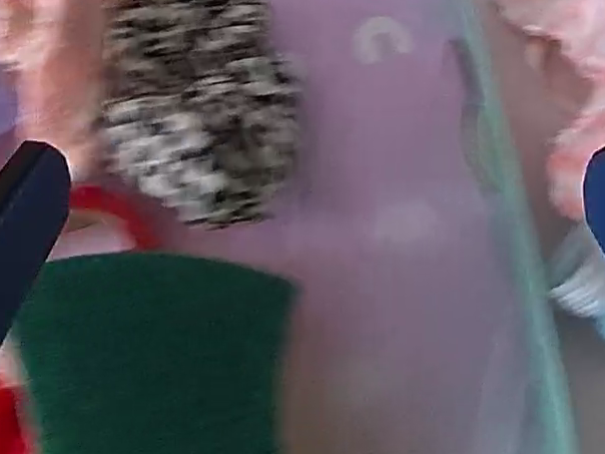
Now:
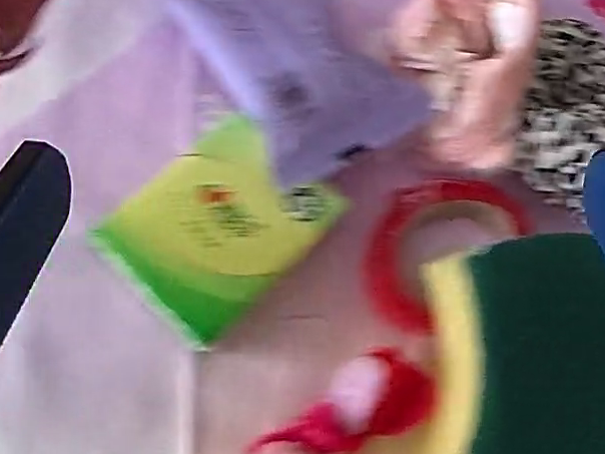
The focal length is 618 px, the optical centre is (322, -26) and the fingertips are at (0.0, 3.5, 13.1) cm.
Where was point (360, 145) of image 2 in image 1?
out of view
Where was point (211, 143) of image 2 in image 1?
out of view
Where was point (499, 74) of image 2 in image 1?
[43, 67]
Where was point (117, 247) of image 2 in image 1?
out of view
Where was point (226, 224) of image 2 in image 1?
out of view
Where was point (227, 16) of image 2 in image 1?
out of view
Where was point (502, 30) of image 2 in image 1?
[44, 15]
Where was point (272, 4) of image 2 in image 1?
out of view
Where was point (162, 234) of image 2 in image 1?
out of view
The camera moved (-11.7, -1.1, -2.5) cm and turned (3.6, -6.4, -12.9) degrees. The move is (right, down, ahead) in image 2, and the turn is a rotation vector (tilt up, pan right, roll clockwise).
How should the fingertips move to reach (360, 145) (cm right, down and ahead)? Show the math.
Match in image 1: out of view, so can't triangulate
Estimated depth ≈ 18.1 cm
Right of the camera ≈ 1.1 cm
Down from the camera ≈ 5.2 cm
From the fingertips = (right, down, depth) - fingertips = (1.1, 5.2, 18.1) - (0.0, 3.5, 13.1) = (1.1, 1.7, 5.0) cm
Is that point where the fingertips would close? no
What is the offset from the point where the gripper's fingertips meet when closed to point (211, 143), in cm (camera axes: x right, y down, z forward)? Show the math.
Match in image 1: out of view, so can't triangulate
Estimated depth ≈ 18.1 cm
Right of the camera ≈ -3.4 cm
Down from the camera ≈ 5.2 cm
From the fingertips = (right, down, depth) - fingertips = (-3.4, 5.2, 18.1) - (0.0, 3.5, 13.1) = (-3.4, 1.7, 5.0) cm
Is that point where the fingertips would close? no
